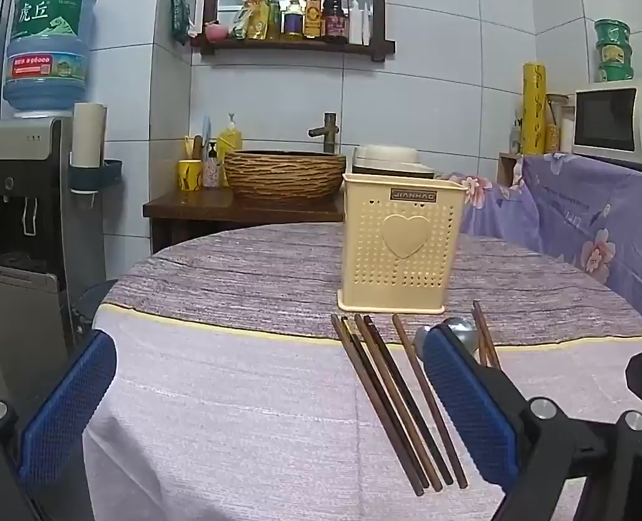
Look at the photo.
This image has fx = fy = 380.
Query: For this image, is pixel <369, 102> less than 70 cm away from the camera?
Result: nope
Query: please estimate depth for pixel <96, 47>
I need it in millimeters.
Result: 892 mm or so.
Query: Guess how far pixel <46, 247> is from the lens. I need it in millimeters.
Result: Roughly 817 mm.
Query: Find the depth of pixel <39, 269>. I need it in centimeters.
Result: Its depth is about 83.3 cm.
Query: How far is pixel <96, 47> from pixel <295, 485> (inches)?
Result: That's roughly 48.7 in.
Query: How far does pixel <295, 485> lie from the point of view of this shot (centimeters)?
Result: Its depth is about 20.9 cm.
